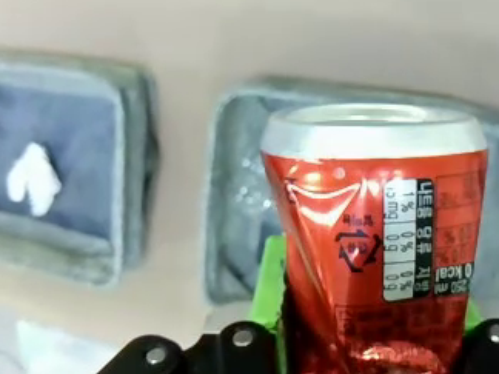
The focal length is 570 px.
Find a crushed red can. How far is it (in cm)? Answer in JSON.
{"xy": [376, 268], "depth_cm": 10.3}
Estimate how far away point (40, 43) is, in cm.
57.3
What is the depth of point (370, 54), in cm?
52.9
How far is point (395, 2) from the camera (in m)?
0.518
